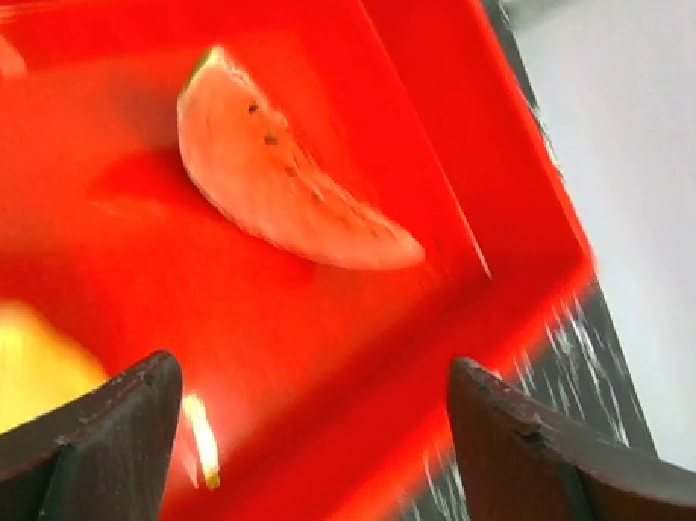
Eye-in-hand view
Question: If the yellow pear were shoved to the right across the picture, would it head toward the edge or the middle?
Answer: the middle

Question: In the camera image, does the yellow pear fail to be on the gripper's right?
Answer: yes

